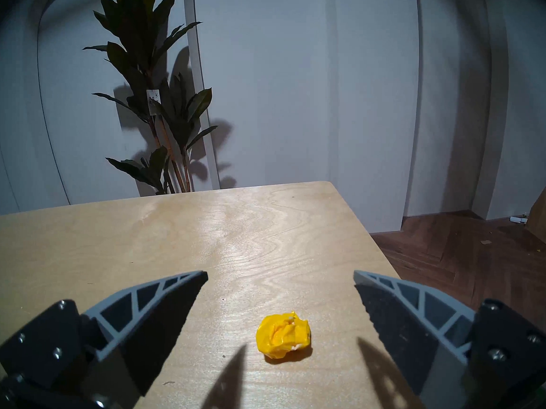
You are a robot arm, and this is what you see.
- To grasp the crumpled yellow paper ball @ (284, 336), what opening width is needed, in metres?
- Approximately 0.025 metres.
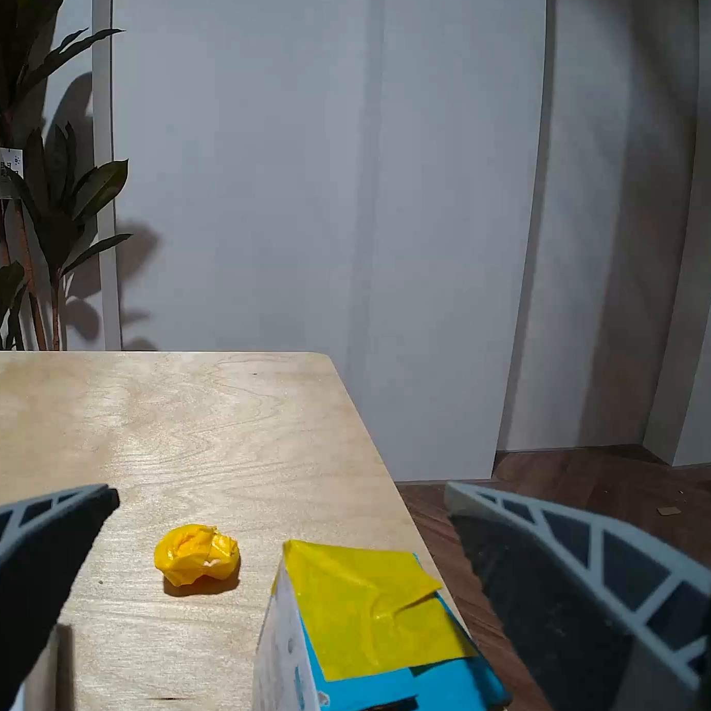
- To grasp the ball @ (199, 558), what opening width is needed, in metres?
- Approximately 0.025 metres.
